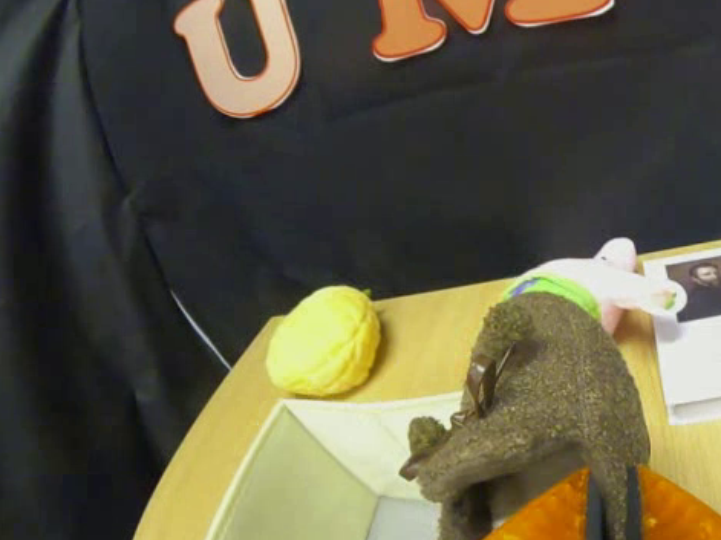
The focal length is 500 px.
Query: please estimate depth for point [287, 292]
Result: Approximately 107.9 cm.
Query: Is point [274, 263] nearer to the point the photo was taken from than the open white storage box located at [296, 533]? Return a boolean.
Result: False
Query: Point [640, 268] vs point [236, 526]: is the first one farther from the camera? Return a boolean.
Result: True
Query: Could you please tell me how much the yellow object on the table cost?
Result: Sorry, I can't tell its price from the photo.
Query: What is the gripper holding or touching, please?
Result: A fuzzy brownish-green fabric item.
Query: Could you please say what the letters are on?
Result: The black cloth backdrop.
